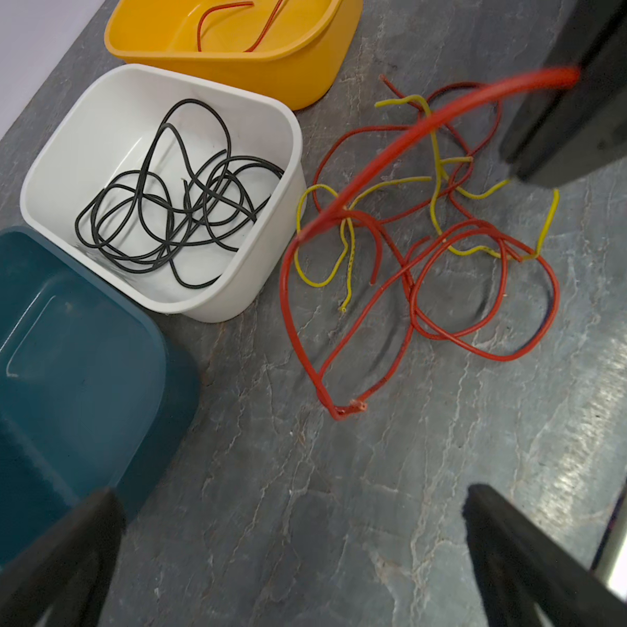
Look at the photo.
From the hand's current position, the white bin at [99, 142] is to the left.
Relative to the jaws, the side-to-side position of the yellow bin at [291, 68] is 0.3 in right.
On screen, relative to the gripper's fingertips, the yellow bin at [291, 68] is higher.
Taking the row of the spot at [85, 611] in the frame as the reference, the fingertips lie above it.
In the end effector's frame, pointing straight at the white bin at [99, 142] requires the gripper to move up.
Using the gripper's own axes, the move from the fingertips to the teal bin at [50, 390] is 8.1 in left, 4.5 in down and 7.5 in forward.
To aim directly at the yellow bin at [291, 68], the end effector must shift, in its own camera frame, up.
